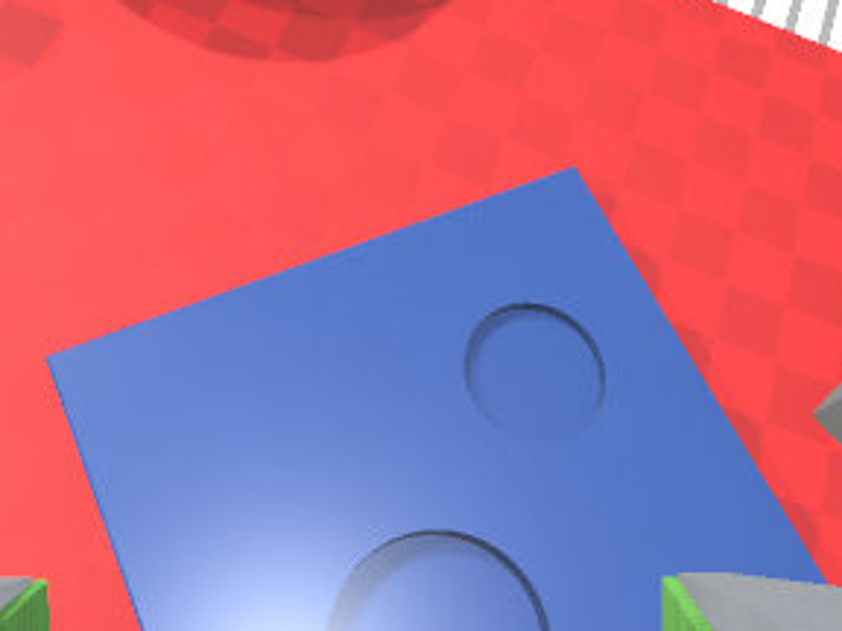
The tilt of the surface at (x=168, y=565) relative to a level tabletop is 0°.
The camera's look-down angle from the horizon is 66°.
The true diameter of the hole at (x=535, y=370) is 0.03 metres.
